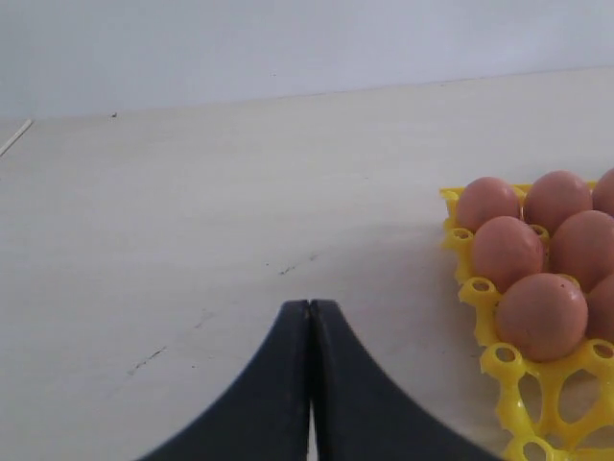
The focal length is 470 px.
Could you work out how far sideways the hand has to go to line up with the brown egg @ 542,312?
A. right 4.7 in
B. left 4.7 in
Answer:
A
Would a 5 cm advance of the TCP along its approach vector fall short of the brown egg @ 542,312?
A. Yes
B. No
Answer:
A
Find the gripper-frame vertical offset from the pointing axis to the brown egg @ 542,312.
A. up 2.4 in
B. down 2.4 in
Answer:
B
